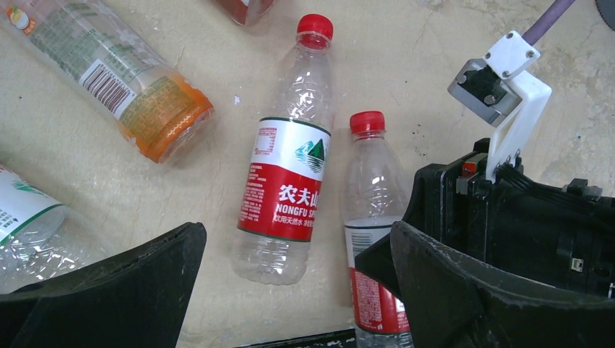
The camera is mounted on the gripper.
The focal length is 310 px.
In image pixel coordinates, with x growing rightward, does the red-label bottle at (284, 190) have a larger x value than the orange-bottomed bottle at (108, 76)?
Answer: yes
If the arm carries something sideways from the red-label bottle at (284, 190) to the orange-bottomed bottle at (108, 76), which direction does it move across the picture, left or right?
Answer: left
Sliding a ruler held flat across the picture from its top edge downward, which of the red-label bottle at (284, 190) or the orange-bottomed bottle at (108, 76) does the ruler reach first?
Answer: the orange-bottomed bottle
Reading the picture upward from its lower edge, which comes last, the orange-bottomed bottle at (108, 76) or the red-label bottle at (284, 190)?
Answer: the orange-bottomed bottle
